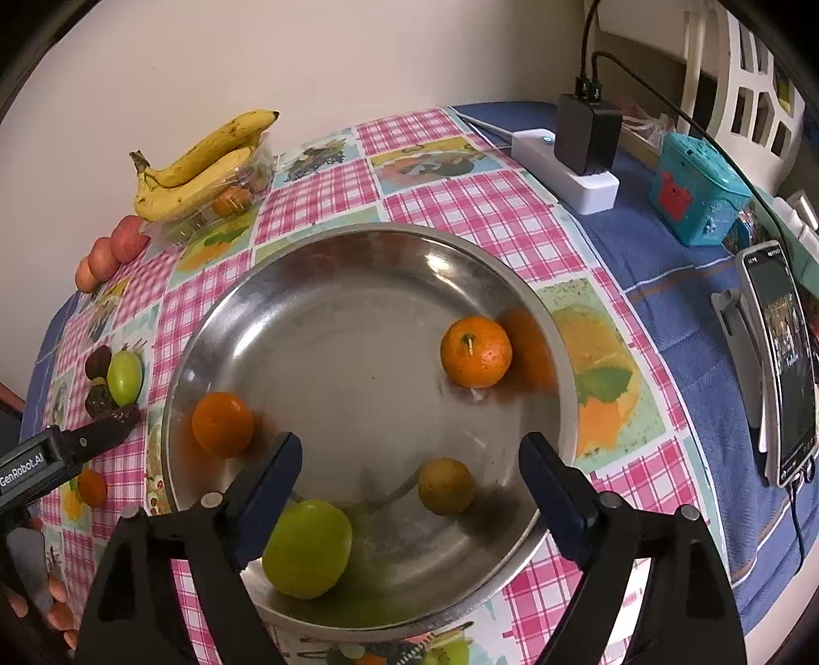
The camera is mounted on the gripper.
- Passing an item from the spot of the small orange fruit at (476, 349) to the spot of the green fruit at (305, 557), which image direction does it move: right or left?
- Left
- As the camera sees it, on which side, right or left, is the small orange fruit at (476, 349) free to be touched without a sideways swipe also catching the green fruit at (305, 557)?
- Right
